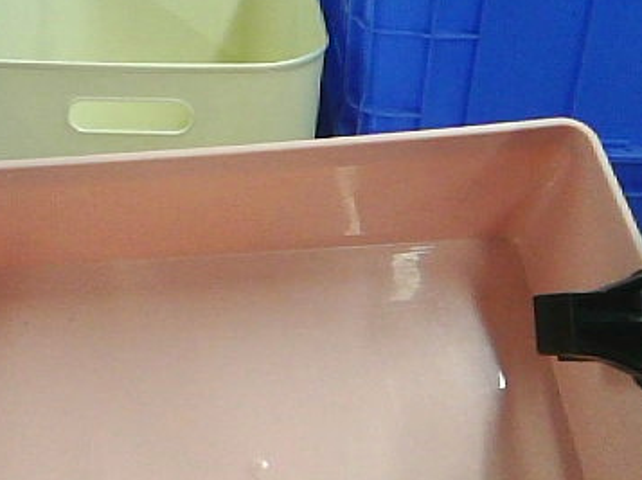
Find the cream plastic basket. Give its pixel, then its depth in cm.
(60, 38), 88.1 cm
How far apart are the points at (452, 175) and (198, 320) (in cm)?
14.8
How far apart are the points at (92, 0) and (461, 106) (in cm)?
44.4
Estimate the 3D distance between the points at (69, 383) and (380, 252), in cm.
17.6
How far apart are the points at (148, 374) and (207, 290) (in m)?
0.055
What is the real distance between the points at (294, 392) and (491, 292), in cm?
11.8
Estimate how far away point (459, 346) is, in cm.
44.6
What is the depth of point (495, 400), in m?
0.430
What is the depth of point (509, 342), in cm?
44.7
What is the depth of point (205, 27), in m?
0.900
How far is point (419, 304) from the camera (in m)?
0.458
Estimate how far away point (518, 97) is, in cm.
56.8
